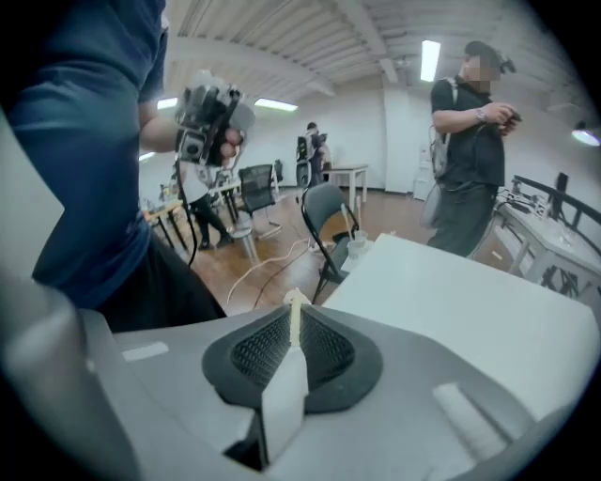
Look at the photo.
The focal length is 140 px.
How far from the camera would you say the surface at x=272, y=230 is?
[A] 2.18 m
[B] 4.38 m
[A]
How much distance separates the camera from the surface at x=365, y=122?
[A] 2.80 m
[B] 1.71 m
[C] 4.59 m
[D] 7.54 m
[A]
hey which is further back, the surface at x=392, y=202 or the surface at x=377, y=155
[A] the surface at x=392, y=202
[B] the surface at x=377, y=155
[B]
Compute the depth of the surface at x=224, y=149 in camera coordinates.
[A] 0.16 m
[B] 0.08 m
[A]
what depth is the surface at x=247, y=125 at
[A] 0.05 m
[B] 0.14 m
[C] 0.08 m
[B]
What's the depth to the surface at x=391, y=221?
[A] 1.97 m
[B] 0.99 m
[A]
